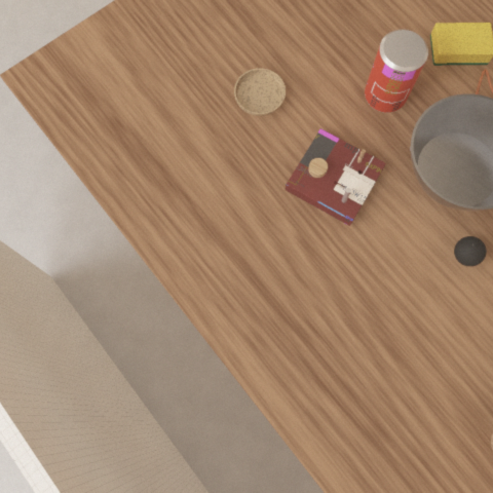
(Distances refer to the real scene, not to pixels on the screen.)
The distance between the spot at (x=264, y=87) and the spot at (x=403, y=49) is 22.0 cm.
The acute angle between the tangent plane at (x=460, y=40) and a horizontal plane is 0 degrees.
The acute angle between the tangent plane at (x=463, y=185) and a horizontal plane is 0 degrees.
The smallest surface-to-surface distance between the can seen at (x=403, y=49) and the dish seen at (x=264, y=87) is 12.2 cm.
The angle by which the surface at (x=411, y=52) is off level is 0 degrees.
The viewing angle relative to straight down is 16 degrees.
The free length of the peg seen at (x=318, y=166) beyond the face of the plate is 1.0 cm.
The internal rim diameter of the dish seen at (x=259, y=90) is 7.4 cm.
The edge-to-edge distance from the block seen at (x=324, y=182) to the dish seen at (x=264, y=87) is 7.3 cm.
